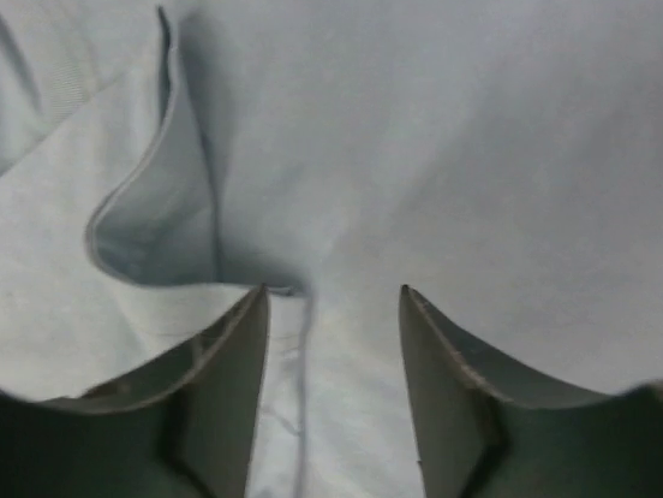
**Question:** depth from camera for the surface at (x=155, y=185)
**Answer:** Approximately 19 cm.

**Question:** Report the point-to-point distance between the surface at (x=626, y=141) and the surface at (x=141, y=225).
**Answer:** Approximately 18 cm.

**Question:** Which is farther away in this picture, the surface at (x=52, y=28) or the surface at (x=626, y=141)?
**Answer:** The surface at (x=52, y=28).

**Question:** i need the depth for the surface at (x=3, y=76)
**Answer:** Approximately 20 cm.

**Question:** If I'm looking through this camera, how far away is the surface at (x=141, y=225)?
**Answer:** Approximately 19 cm.

**Question:** Camera-to-surface at (x=453, y=182) range?
**Answer:** Approximately 18 cm.

**Question:** Tell me the distance between the surface at (x=400, y=256) and the surface at (x=52, y=28).
**Answer:** Approximately 17 cm.

**Question:** Need depth of the surface at (x=400, y=256) from the camera.
**Answer:** Approximately 19 cm.

